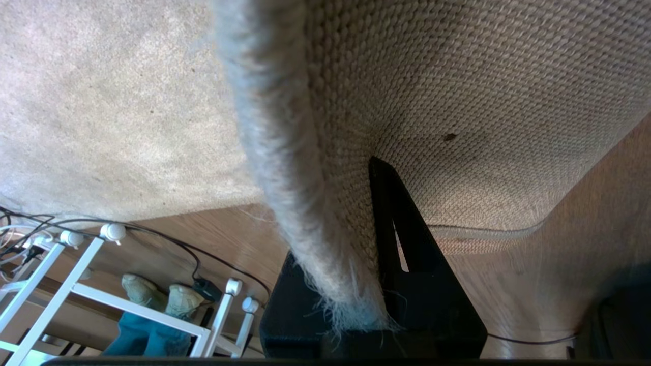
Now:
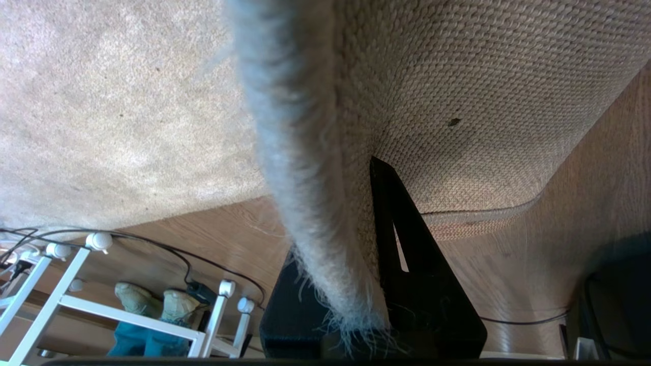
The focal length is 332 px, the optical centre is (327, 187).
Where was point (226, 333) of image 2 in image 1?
[229, 331]
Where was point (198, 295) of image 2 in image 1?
[204, 292]
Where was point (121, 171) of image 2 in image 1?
[144, 165]
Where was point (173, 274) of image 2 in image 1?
[181, 269]
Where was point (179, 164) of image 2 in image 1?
[201, 163]
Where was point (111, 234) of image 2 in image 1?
[125, 225]
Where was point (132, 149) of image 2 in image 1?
[157, 145]
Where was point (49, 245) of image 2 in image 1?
[63, 232]
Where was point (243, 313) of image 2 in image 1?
[247, 312]
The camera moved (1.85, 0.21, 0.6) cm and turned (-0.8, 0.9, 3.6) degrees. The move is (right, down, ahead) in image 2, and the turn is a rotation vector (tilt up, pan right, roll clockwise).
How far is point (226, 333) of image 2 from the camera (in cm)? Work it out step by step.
In image 1: (229, 331)
Lens distortion: small
Corrected for the turn = (229, 331) rotated by (0.8, -0.9, -3.6) degrees = (233, 332)
Parallax in x = 233 - 226 = 7 px, too small to triangulate
Depth by eye ≈ 101.5 cm
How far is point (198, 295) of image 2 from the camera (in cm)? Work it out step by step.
In image 1: (204, 292)
Lens distortion: small
Corrected for the turn = (204, 292) rotated by (0.8, -0.9, -3.6) degrees = (205, 295)
Parallax in x = 205 - 198 = 7 px, too small to triangulate
Depth by eye ≈ 96.8 cm
